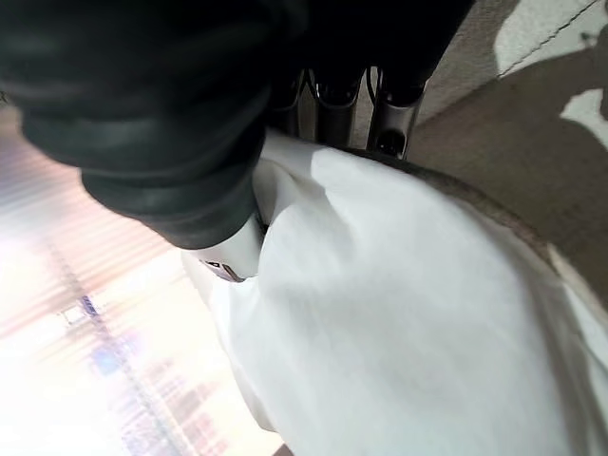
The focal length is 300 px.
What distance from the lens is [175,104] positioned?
11.0 centimetres

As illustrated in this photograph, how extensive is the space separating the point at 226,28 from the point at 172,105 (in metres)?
0.032

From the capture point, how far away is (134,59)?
3.70 inches

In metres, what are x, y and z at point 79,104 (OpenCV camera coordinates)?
(-0.073, -0.048, 0.104)

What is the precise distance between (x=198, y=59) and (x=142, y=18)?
2.0 cm

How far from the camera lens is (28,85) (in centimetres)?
9.8

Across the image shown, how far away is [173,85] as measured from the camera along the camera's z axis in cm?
10.5

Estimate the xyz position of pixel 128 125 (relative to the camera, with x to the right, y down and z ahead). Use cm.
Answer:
(-6.0, -4.3, 11.2)

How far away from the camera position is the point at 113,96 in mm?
102

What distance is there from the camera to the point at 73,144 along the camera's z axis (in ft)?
0.383

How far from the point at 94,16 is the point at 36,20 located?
1.6 centimetres

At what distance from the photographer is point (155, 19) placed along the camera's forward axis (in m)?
0.089

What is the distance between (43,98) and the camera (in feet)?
0.335

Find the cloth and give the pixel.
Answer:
(408, 314)

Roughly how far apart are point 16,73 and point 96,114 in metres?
0.024
